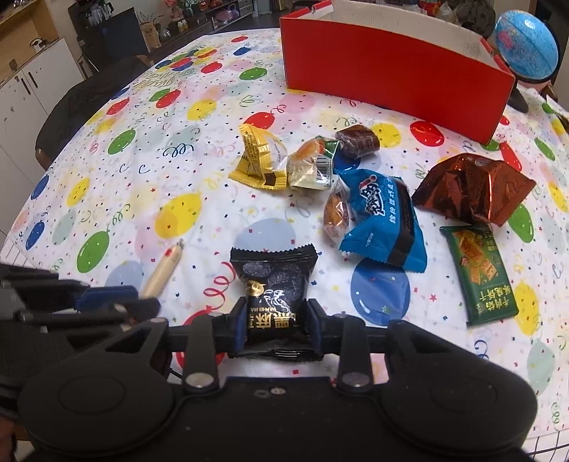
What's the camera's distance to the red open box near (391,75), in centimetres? 24.1
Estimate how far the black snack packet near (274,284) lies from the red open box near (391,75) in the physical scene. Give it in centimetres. 27.1
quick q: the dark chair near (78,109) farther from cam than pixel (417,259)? yes
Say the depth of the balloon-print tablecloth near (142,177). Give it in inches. 10.3
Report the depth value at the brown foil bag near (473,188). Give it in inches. 6.0
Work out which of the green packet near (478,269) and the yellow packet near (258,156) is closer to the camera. green packet
